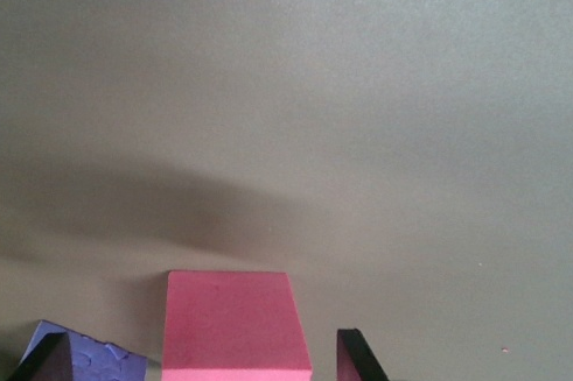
Question: Quick one: lateral offset from the jaws to the red cube?
Answer: 1.1 centimeters right

Question: For the red cube, give the up-or-down offset from the gripper's boresight in the wrist image.
Answer: 1.4 centimeters down

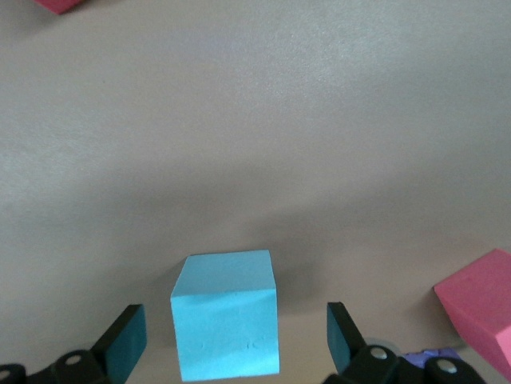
Question: Quick one: lateral offset from the jaws to the red block at (479, 307)?
Answer: 16.5 centimeters right

Question: For the light blue block at (225, 316), give the up-or-down offset from the gripper's boresight in the wrist image.
Answer: 1.3 centimeters down

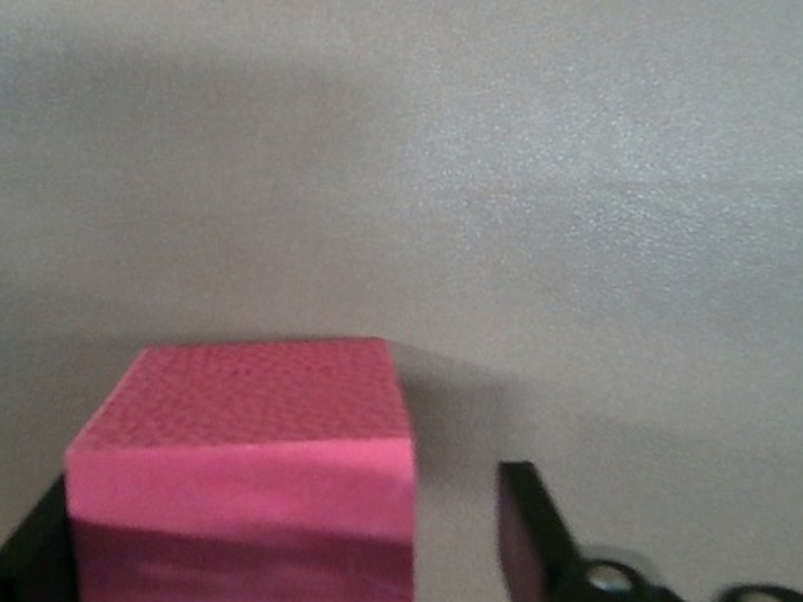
Question: Quick one: lateral offset from the jaws to the red block at (248, 513)?
Answer: 0.7 centimeters left

